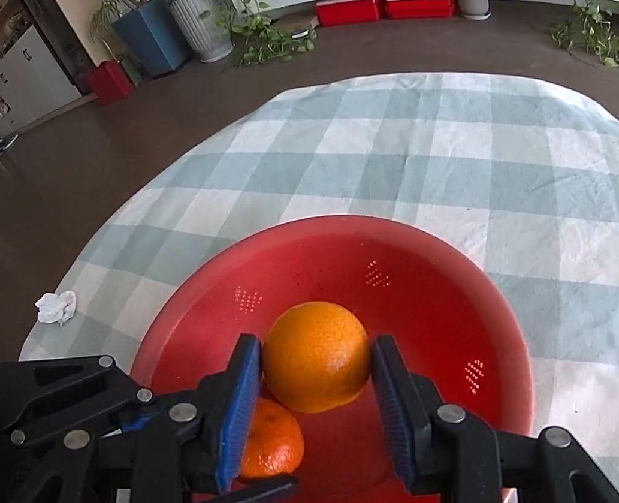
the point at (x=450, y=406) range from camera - 0.08 m
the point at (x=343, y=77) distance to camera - 1.40 m
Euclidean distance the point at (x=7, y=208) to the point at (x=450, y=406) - 3.14 m
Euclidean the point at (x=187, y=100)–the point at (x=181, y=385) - 1.92 m
